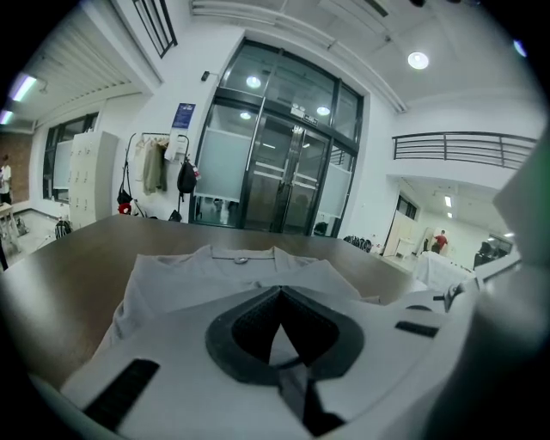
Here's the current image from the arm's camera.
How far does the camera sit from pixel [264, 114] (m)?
around 2.00 m
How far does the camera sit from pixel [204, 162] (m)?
around 1.99 m
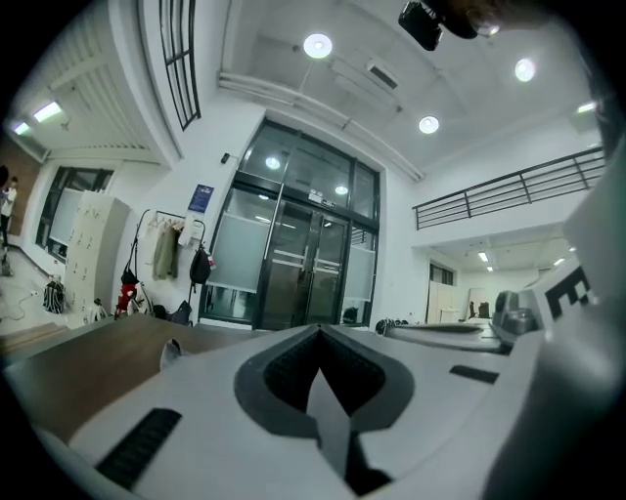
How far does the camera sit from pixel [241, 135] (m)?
around 2.13 m
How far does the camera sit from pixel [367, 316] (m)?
around 3.19 m
